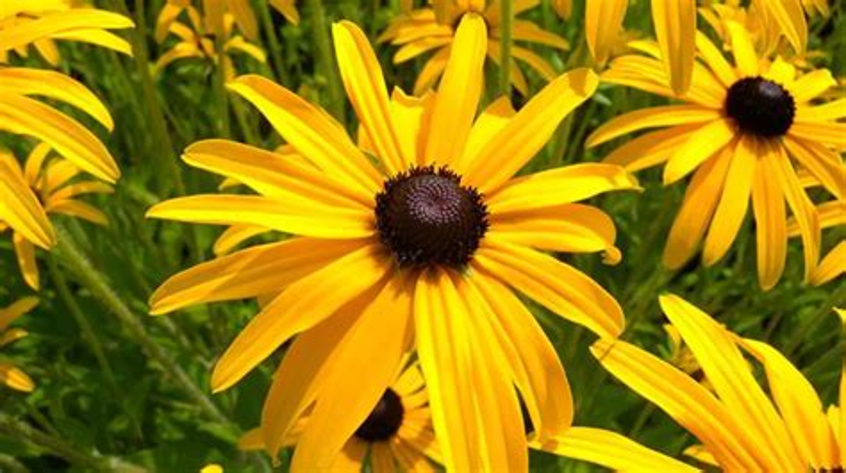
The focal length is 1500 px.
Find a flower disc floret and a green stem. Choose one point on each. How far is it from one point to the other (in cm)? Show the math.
Flower disc floret: pixel (431, 218), depth ≈ 23.2 cm
Green stem: pixel (131, 322), depth ≈ 27.5 cm
Offset across the image ≈ 5.8 cm
Depth offset = 27.5 - 23.2 = 4.3 cm
Distance = √(offset across the image² + depth offset²) = √(5.8² + 4.3²) = 7.2 cm
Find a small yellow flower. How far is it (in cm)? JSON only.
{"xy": [375, 431], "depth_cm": 29.1}
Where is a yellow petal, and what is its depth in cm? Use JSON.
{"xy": [268, 215], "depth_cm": 22.7}
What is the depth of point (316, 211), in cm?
23.2
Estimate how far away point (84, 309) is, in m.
0.398
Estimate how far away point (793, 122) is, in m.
0.307
